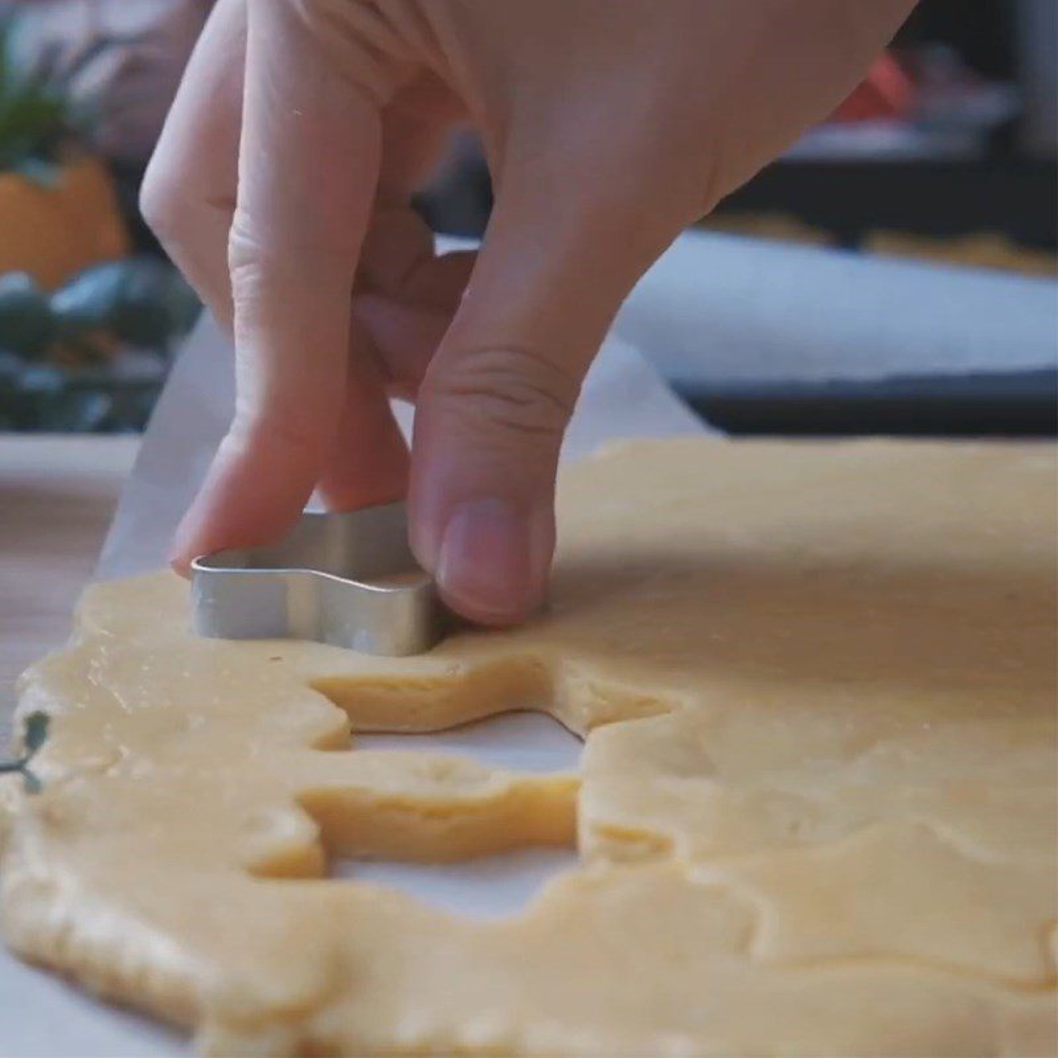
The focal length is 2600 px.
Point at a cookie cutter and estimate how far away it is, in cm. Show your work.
Location: (323, 587)
Edge pixels: (193, 587), (431, 585)
Apparent size = sqrt((431 - 193)**2 + (587 - 585)**2) = 238 px
Actual size ~ 3.3 cm
Depth = focal length * actual size / apparent size = 2600 * 3.3 / 238 = 36.1 cm
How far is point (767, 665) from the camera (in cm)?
35.3
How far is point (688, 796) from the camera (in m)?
0.314
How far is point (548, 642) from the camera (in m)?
0.359
